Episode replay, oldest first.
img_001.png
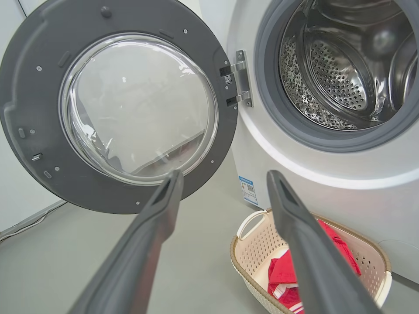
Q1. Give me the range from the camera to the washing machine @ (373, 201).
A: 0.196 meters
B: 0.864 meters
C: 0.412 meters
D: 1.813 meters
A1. C

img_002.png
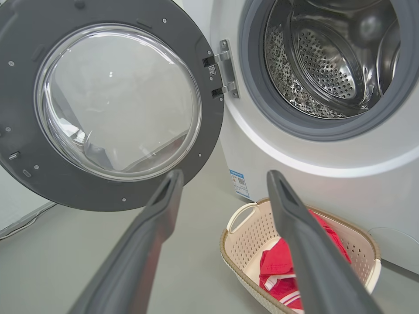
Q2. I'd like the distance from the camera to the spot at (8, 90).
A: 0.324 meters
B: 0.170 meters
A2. A

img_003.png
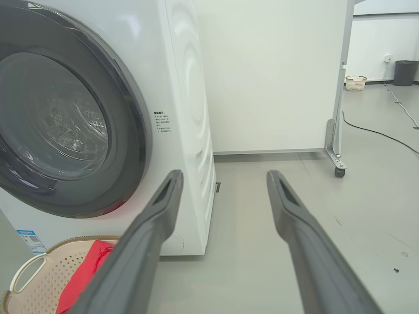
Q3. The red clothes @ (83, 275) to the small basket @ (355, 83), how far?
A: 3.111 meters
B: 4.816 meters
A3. A

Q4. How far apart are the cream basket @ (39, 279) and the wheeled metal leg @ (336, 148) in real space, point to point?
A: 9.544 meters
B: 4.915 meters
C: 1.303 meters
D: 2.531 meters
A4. C

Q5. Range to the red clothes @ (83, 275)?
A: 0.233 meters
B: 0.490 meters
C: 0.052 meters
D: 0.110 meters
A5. B

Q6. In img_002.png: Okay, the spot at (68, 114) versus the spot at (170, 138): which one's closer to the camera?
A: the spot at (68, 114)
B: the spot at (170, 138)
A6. A

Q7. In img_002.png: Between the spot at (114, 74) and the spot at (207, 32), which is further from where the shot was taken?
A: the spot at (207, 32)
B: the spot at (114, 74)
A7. A

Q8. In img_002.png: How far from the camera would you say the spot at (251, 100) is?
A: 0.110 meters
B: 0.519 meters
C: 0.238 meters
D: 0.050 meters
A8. B

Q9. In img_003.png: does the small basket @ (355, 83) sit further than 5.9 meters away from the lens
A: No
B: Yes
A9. A

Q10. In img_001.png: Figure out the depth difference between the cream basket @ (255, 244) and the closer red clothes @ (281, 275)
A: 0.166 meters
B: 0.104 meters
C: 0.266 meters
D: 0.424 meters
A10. B

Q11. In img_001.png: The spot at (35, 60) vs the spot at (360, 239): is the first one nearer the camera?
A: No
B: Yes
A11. B

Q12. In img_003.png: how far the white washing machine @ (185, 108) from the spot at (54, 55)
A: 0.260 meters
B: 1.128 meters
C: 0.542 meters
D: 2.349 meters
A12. A

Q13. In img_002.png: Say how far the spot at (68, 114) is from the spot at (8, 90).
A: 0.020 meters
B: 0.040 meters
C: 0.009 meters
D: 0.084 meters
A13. D

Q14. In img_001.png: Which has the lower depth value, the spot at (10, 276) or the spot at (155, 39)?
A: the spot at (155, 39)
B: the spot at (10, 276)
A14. A

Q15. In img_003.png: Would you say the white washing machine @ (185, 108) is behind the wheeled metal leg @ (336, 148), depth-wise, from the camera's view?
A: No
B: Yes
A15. A

